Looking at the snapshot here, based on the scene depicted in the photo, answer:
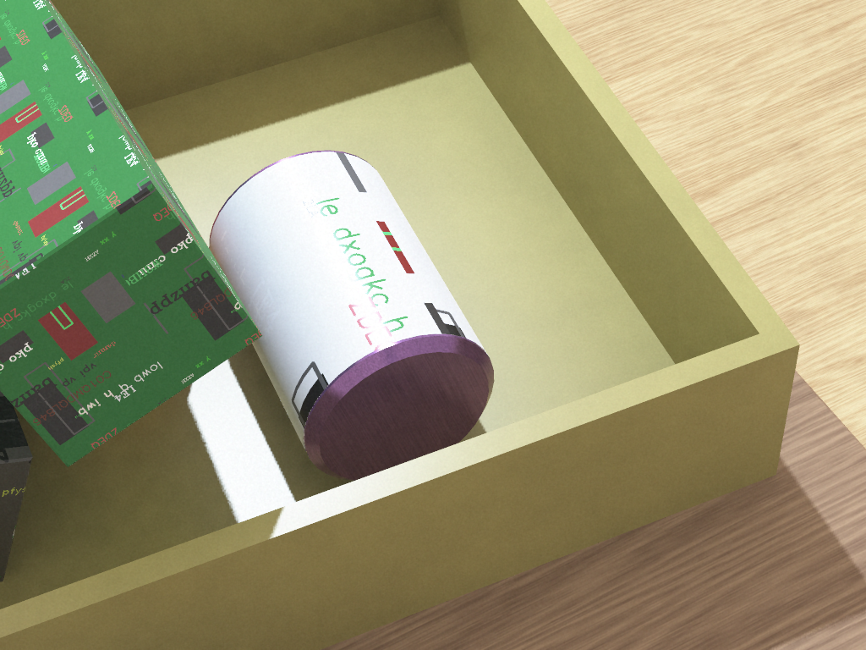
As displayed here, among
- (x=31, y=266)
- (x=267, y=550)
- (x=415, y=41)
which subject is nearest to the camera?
(x=31, y=266)

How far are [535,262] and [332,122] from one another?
0.396ft

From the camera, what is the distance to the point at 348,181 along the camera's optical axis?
2.422 feet

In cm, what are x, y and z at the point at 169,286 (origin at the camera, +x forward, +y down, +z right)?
(61.1, -1.2, -8.1)

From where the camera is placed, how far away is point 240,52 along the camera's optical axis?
2.868 ft

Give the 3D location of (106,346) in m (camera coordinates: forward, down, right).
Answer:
(0.613, 0.007, -0.101)

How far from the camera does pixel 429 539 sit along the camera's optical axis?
67.0cm

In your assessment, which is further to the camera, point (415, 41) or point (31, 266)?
point (415, 41)

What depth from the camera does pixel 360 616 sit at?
2.254 ft

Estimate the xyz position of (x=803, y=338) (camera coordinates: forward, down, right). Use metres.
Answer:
(1.747, 0.012, 0.328)

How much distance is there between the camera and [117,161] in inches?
23.82

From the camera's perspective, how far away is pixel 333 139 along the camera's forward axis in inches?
33.68

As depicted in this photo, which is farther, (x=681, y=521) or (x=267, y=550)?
(x=681, y=521)

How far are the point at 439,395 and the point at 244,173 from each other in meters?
0.183

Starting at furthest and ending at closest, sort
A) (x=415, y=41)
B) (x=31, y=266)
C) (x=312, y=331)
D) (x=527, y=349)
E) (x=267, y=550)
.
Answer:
(x=415, y=41) > (x=527, y=349) > (x=312, y=331) > (x=267, y=550) > (x=31, y=266)

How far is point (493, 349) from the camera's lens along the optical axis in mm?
776

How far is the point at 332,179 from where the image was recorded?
2.417 feet

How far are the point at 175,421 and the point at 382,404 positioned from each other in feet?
0.332

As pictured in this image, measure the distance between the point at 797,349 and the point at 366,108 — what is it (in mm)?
263

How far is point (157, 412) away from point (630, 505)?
0.186 metres

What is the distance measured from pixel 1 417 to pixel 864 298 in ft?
4.015

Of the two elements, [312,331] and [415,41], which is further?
[415,41]

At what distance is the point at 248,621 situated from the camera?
0.660m
